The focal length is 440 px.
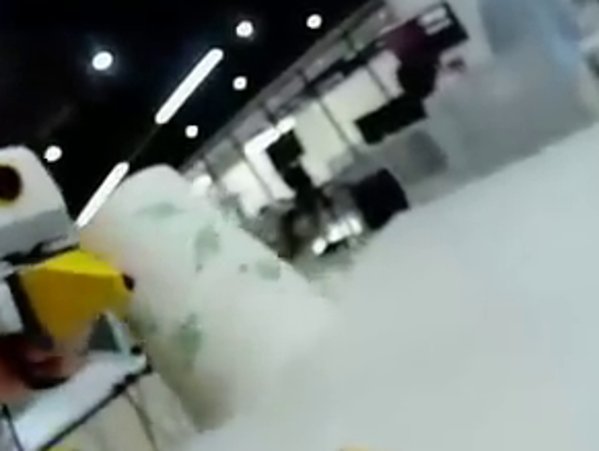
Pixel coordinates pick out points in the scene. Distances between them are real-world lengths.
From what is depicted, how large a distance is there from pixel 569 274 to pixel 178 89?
15.355 ft

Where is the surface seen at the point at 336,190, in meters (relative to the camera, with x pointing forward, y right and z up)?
(5.442, 0.470, 0.435)

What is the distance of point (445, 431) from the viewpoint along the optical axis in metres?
0.358

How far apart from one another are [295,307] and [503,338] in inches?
15.40

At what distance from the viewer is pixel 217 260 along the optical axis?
0.136 metres

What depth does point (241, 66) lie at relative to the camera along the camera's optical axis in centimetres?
519.9

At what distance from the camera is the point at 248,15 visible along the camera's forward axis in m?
4.141

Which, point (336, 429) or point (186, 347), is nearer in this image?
point (186, 347)

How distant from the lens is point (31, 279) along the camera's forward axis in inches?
5.33

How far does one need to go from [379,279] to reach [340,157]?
191.37 inches

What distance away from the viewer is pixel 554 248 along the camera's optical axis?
54.5cm

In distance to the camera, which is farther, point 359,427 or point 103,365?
point 103,365

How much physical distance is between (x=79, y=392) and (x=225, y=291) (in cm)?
68.4

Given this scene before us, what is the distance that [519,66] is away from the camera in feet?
3.301

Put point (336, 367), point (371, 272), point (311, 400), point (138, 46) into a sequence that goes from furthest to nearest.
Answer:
point (138, 46) → point (371, 272) → point (336, 367) → point (311, 400)

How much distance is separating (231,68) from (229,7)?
4.328 feet

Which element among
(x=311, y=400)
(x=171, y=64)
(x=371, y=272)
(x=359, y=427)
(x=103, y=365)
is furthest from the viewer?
(x=171, y=64)

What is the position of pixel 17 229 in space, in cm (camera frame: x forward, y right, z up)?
(20.6, -15.4, 0.0)

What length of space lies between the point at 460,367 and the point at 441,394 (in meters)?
0.043

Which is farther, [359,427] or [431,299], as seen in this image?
[431,299]

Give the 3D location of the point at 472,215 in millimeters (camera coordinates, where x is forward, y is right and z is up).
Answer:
(907, 381, 28)

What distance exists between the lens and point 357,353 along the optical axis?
0.625m

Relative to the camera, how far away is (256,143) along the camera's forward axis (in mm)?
5797
